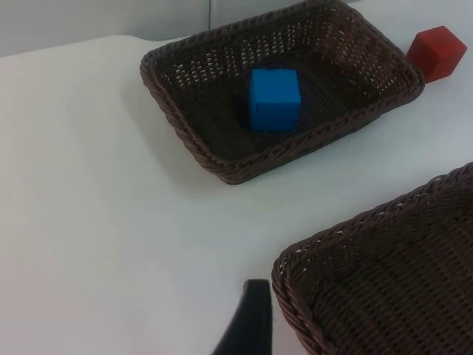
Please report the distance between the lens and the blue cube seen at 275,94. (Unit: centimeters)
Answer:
The camera is 49.3 cm from the blue cube seen at 275,94.
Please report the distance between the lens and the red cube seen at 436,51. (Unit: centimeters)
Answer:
The camera is 59.1 cm from the red cube seen at 436,51.
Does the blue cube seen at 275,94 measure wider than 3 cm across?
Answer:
yes
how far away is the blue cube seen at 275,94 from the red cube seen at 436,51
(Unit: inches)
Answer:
9.8 in
